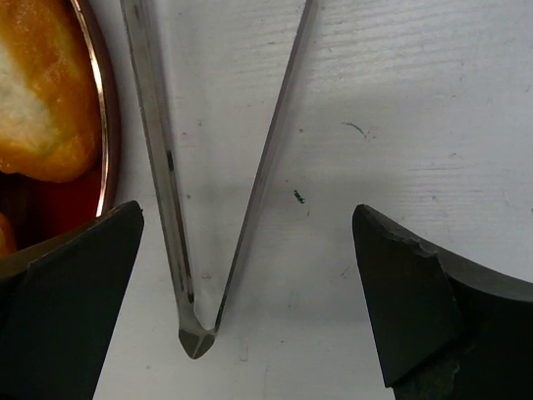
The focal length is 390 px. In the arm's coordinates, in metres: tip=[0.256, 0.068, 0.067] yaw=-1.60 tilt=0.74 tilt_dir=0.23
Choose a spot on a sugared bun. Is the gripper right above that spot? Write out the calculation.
Sugared bun: at (23, 99)
Going straight down, the gripper lands at: (275, 182)
Offset right in the image: about -0.105 m
Offset up in the image: about 0.043 m
Image right, in the arm's axes = (cos(yaw), sin(yaw)) = (cos(-1.60), sin(-1.60)) = (-0.029, -1.000)
Image up, in the arm's axes = (-sin(yaw), cos(yaw)) = (1.000, -0.029)
Move = offset right * image right + offset up * image up = -0.105 * (-0.029, -1.000) + 0.043 * (1.000, -0.029) = (0.046, 0.104) m
Goal = tip + move = (0.256, 0.068) + (0.046, 0.104) = (0.302, 0.172) m
Length of the move = sqrt(0.046^2 + 0.104^2) = 0.114 m
Lined up (within 0.02 m)? 0.114 >= 0.02, so no
